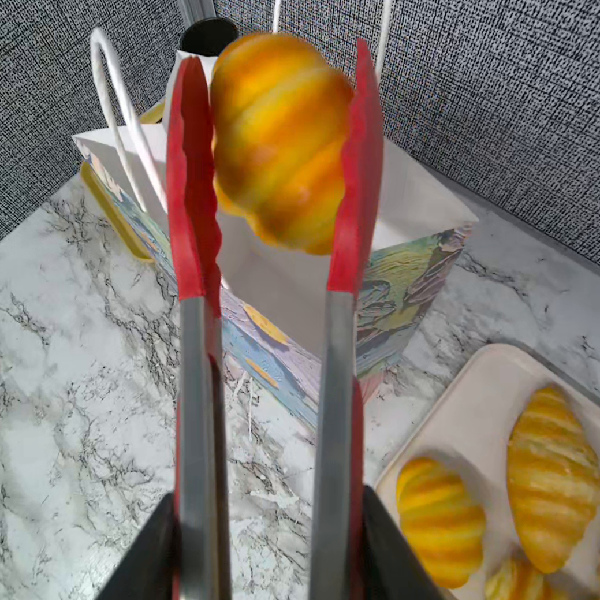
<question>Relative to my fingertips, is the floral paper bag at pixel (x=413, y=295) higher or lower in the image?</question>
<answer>higher</answer>
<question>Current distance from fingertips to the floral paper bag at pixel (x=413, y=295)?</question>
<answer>~16.9 cm</answer>
